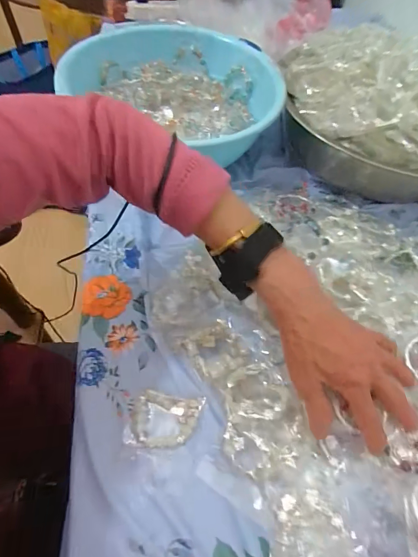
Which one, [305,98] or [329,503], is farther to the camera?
[305,98]

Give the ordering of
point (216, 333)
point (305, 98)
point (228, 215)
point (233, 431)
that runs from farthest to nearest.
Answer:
point (305, 98), point (216, 333), point (233, 431), point (228, 215)

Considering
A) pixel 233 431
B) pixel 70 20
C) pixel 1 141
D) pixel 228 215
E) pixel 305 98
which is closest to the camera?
pixel 1 141

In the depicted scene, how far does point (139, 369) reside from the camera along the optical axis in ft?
1.127

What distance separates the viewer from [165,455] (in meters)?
0.303

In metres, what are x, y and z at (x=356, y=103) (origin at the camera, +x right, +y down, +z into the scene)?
(0.192, -0.228, 0.422)

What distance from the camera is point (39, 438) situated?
0.472 metres

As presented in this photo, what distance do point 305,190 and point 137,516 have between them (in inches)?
18.55

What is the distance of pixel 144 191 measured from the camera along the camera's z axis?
10.58 inches

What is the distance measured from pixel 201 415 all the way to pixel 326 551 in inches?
5.61

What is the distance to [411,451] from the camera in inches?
11.93

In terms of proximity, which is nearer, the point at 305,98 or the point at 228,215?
the point at 228,215

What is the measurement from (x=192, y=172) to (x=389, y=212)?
0.375 m

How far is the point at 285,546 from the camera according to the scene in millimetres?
258

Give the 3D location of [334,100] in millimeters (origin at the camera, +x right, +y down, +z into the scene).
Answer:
(167, -237, 431)

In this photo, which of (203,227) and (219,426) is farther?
(219,426)

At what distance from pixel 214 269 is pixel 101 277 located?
137 mm

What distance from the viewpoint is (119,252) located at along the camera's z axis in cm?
42.5

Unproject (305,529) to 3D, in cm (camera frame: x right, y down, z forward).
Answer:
(8.0, 20.6, 27.0)

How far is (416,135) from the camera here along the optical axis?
1.292ft

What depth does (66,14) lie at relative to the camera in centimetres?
94.2

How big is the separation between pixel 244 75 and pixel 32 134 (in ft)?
1.418

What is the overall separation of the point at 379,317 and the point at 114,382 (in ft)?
0.980
